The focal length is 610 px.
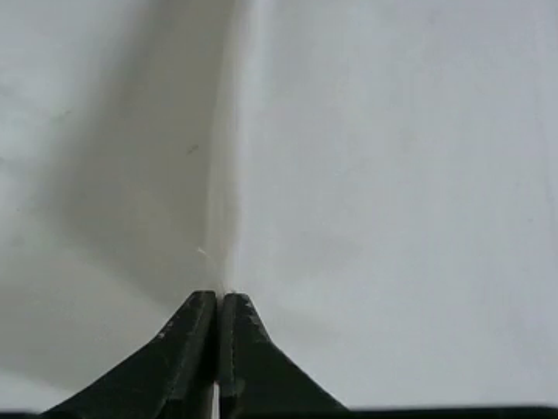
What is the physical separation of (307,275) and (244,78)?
0.092 metres

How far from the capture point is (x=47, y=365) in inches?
7.49

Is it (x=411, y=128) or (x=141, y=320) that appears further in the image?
(x=411, y=128)

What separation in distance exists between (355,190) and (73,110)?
15.1cm

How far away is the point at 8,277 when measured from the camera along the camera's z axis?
17.9cm

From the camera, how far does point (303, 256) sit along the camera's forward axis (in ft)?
0.895

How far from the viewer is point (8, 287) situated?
17.9cm

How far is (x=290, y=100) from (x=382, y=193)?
8.1 centimetres

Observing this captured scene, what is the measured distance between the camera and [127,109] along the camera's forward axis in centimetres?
20.8

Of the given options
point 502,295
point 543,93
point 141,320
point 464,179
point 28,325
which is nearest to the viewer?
point 28,325

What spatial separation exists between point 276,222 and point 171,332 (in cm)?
15.0

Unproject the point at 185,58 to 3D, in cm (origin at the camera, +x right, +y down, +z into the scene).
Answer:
(-3.5, -5.6, 22.6)

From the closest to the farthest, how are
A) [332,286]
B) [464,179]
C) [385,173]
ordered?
[332,286] < [385,173] < [464,179]

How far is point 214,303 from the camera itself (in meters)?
0.134

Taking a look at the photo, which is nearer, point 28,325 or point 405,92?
point 28,325

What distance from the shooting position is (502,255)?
44.3 cm

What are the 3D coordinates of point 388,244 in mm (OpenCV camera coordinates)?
(57, 19, 323)

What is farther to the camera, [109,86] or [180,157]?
[180,157]

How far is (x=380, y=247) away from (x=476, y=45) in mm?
163

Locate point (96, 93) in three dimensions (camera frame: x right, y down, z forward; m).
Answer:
(-0.060, -0.038, 0.199)

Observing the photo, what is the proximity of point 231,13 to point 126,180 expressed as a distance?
83mm

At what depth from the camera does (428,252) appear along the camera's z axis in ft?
1.174

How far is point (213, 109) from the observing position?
9.37 inches
